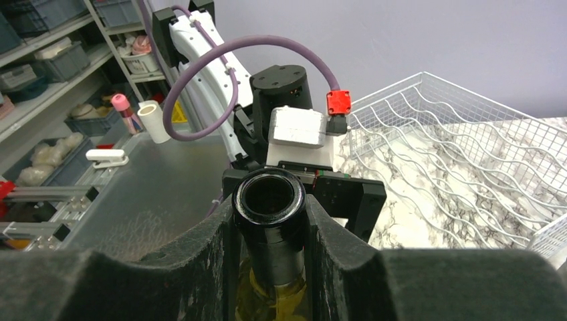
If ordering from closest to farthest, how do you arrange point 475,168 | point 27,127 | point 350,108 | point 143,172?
point 350,108 → point 475,168 → point 143,172 → point 27,127

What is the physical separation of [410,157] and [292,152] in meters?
0.483

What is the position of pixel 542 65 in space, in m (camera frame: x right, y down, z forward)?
(0.575, -0.215, 0.641)

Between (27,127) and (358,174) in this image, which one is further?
(27,127)

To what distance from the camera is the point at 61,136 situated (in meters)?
2.263

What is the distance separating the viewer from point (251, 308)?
0.492ft

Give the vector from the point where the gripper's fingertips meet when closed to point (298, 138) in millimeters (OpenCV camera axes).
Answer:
(15, -36, 65)

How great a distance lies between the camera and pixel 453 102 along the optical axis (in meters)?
0.721

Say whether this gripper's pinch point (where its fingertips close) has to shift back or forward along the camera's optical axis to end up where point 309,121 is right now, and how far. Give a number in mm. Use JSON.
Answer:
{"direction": "forward", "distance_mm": 65}

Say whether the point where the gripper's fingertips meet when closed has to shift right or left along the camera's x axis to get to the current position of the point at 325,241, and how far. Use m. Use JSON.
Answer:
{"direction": "right", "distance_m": 0.017}

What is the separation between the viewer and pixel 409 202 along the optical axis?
56.7 centimetres

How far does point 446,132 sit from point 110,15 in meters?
2.264

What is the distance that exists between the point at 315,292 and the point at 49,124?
276.5 centimetres

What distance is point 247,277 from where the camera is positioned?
0.149m

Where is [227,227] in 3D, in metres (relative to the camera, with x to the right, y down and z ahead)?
(-0.020, 0.023, 0.102)

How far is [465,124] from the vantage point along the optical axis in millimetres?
704

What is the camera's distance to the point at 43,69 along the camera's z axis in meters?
1.942

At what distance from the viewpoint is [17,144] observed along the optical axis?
6.465 feet

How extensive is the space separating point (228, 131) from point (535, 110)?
0.751 m

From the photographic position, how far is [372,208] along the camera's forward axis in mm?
250

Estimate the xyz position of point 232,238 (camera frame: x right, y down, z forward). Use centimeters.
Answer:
(-2.0, 2.9, 11.1)

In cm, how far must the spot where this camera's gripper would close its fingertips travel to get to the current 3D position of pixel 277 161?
11.1

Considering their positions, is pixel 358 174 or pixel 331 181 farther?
pixel 358 174

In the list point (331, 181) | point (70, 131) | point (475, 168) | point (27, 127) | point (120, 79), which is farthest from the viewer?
point (120, 79)

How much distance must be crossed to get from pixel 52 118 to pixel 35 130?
16.0cm

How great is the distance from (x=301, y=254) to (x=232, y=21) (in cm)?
65.5

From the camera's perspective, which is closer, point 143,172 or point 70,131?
point 143,172
